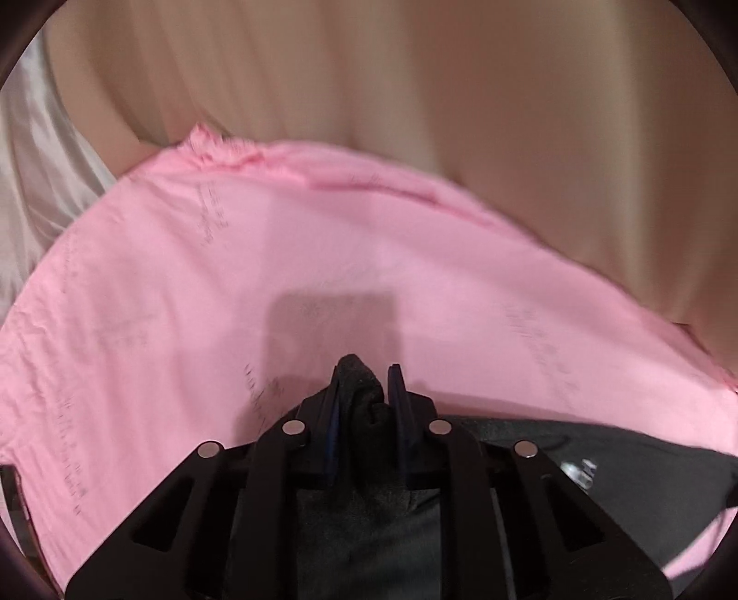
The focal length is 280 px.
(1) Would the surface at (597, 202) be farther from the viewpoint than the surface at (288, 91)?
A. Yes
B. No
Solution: B. No
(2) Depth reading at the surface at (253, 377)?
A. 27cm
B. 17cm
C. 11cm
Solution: B. 17cm
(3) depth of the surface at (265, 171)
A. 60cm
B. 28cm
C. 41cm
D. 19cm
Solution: B. 28cm
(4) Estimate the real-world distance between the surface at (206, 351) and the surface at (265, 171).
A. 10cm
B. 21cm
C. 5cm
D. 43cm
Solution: B. 21cm
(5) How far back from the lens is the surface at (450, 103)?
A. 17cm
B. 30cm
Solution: A. 17cm
